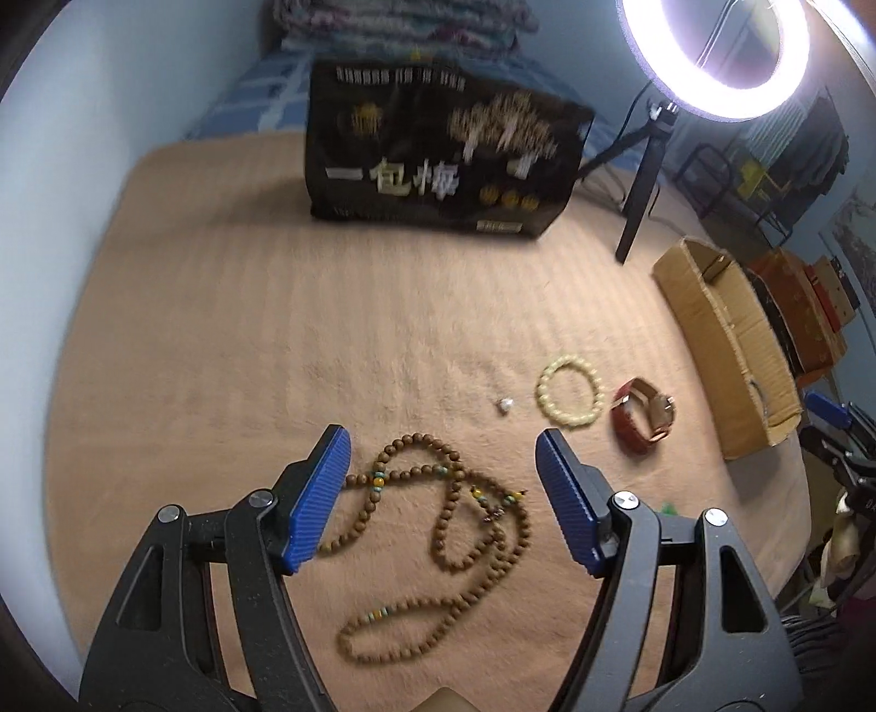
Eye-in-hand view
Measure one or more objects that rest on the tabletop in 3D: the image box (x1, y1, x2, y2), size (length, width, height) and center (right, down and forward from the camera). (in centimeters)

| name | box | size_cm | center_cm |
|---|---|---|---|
| brown leather wristwatch | [611, 377, 676, 455] | [5.9, 5.9, 2.3] | [17.0, 5.0, 24.2] |

